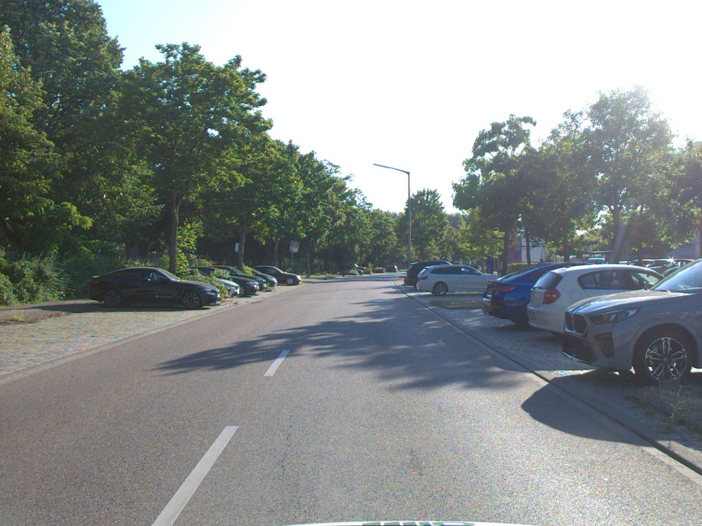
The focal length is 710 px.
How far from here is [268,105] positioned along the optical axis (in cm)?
3186

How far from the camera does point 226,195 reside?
152 feet

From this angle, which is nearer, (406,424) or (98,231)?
(406,424)

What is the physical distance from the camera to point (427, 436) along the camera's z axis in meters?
6.29

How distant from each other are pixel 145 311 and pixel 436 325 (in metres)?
12.2

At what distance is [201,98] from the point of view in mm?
27122

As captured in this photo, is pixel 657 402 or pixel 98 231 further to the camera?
pixel 98 231

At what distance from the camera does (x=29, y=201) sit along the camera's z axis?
88.3ft

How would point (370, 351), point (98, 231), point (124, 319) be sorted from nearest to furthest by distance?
point (370, 351) → point (124, 319) → point (98, 231)

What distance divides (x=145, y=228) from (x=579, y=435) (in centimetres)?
4215

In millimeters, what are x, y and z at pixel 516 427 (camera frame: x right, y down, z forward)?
(1576, 1488, 6683)

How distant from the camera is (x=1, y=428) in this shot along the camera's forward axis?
7066 millimetres

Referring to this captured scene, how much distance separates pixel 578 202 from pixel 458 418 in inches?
983

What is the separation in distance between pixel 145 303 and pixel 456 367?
60.5 feet

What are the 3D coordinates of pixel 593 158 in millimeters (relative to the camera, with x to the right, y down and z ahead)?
(9293, -3797, 26746)

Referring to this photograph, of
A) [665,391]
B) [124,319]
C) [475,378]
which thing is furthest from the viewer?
[124,319]

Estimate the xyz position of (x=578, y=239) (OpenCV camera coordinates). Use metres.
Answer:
(14.53, -1.46, 44.74)

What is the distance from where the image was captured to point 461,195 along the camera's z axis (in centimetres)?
2637

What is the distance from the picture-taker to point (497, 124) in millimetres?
25305

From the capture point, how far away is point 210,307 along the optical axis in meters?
28.8

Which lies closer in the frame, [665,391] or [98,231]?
[665,391]

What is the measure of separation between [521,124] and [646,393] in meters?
19.6

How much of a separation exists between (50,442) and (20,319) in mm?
16687
